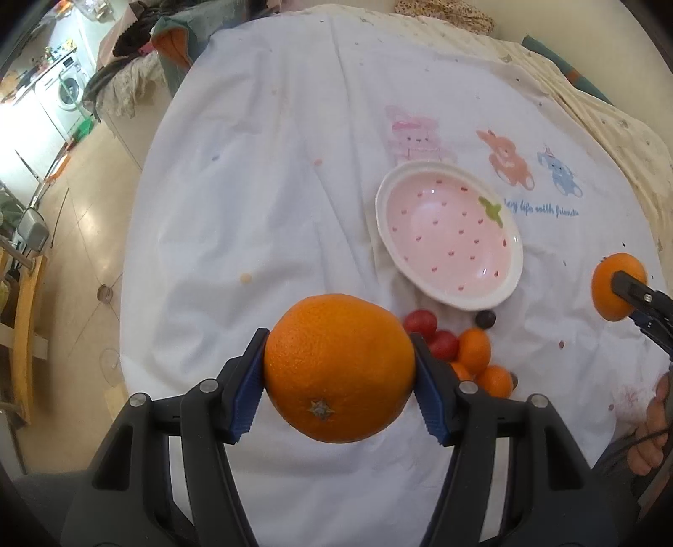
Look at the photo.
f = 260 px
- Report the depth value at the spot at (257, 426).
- 17.1 centimetres.
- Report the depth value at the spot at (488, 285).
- 26.0 centimetres.
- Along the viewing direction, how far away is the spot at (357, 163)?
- 30.6 centimetres.
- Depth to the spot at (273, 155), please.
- 29.0 centimetres.
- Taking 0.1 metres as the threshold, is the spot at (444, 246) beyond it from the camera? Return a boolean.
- True
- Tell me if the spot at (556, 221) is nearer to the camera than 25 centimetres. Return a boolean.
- False
